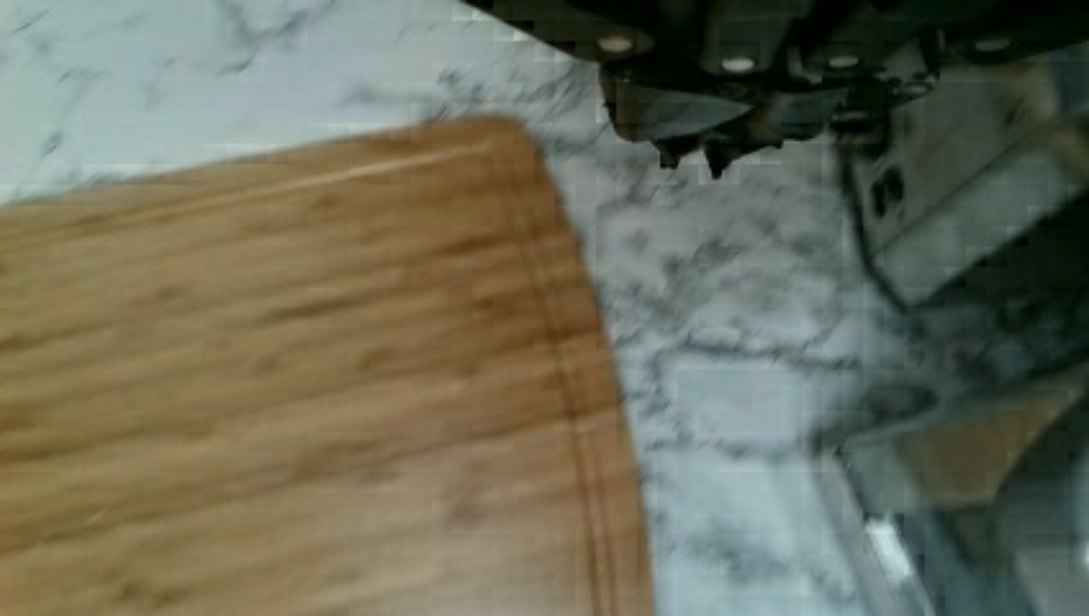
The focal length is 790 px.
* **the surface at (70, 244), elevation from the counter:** 1.6 centimeters
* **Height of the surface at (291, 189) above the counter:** 1.7 centimeters
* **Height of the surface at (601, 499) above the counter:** 1.6 centimeters
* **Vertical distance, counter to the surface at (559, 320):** 1.7 centimeters
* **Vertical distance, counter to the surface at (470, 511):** 1.7 centimeters
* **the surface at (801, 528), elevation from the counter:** 0.0 centimeters
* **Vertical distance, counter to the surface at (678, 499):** 0.0 centimeters
